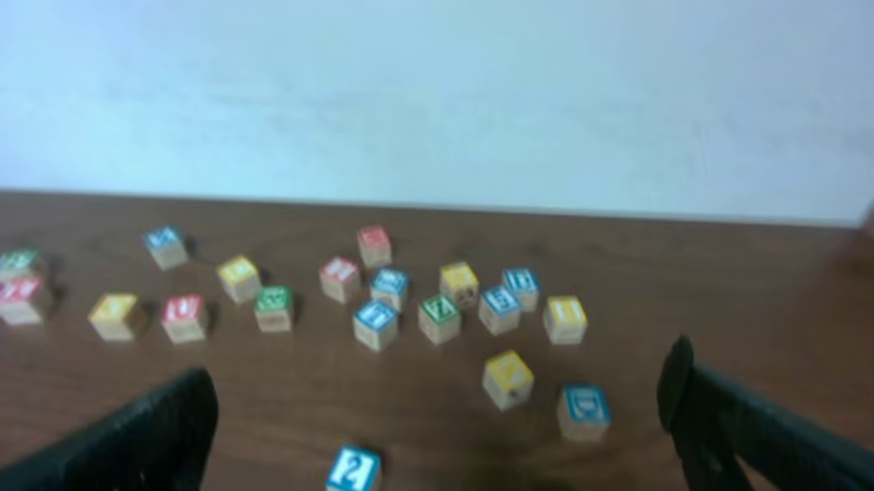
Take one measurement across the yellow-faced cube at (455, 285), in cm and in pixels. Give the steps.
Actual size ≈ 3.9 cm
Edge pixels: (440, 285), (478, 285)
Apparent size = 478 − 440 = 38 px
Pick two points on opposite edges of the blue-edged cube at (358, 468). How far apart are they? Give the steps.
Actual size ≈ 3.3 cm
Edge pixels: (332, 468), (380, 468)
Apparent size = 380 − 332 = 48 px
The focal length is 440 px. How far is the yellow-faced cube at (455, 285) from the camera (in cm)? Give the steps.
Distance from the camera = focal length × actual size / apparent size = 440 × 3.9 / 38 = 45.2 cm
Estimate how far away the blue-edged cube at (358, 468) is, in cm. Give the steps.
Distance from the camera = focal length × actual size / apparent size = 440 × 3.3 / 48 = 30.2 cm
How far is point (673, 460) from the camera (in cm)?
34.8
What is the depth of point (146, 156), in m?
0.566
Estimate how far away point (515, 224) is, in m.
0.582
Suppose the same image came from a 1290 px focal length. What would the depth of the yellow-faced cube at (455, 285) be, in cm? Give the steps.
Distance from the camera = focal length × actual size / apparent size = 1290 × 3.9 / 38 = 132.4 cm
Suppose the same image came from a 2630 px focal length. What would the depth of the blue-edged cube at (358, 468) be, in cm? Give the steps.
Distance from the camera = focal length × actual size / apparent size = 2630 × 3.3 / 48 = 180.8 cm
